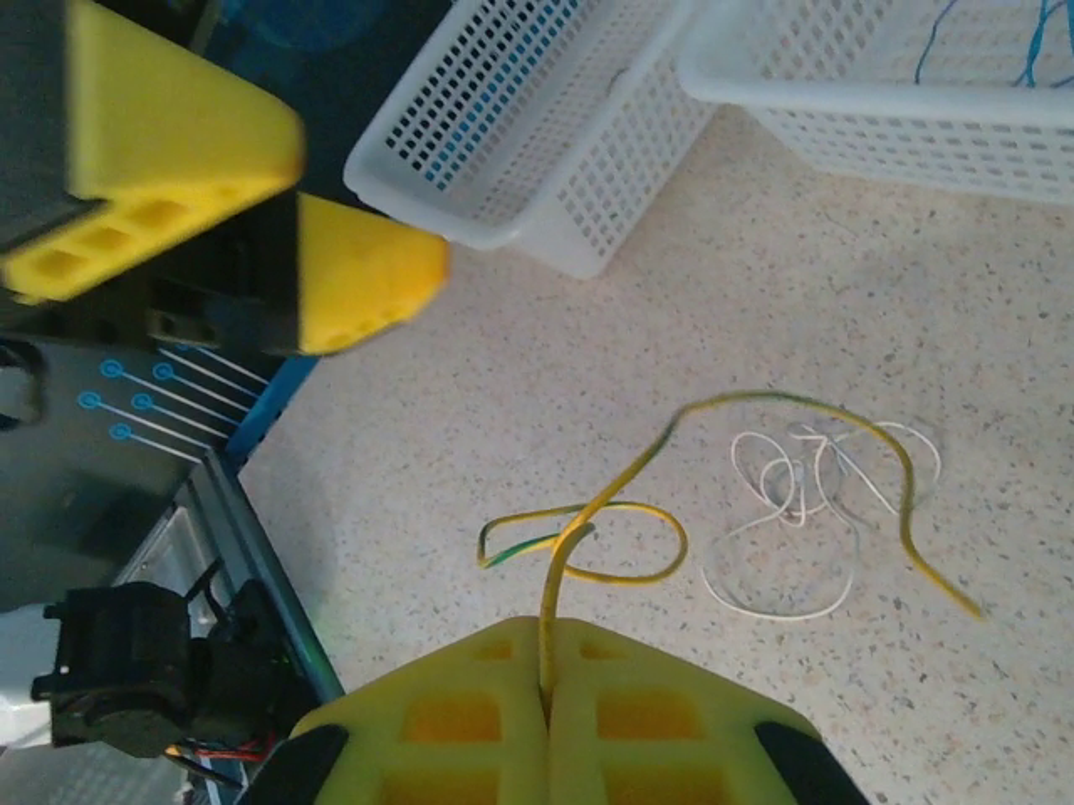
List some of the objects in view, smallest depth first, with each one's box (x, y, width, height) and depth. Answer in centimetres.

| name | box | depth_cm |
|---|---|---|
| white plastic basket | [678, 0, 396, 205] | 26.0 |
| white plastic basket | [344, 0, 369, 278] | 56.9 |

